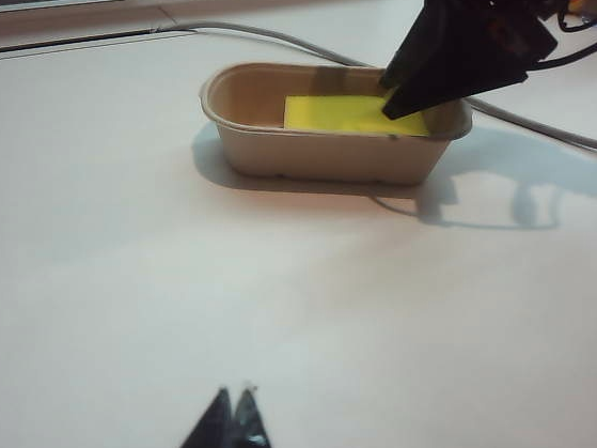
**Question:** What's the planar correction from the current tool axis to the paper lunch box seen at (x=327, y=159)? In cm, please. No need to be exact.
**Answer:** Right by 4 centimeters, down by 4 centimeters

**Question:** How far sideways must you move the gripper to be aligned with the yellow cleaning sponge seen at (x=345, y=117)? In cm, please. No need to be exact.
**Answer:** Right by 5 centimeters

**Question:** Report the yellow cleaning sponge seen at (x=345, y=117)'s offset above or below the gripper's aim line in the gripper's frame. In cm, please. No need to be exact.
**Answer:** Down by 3 centimeters

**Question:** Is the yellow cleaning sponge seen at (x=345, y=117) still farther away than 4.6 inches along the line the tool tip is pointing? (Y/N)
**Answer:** Y

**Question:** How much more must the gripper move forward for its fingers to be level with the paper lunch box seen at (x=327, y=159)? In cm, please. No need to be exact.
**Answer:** Around 23 centimeters

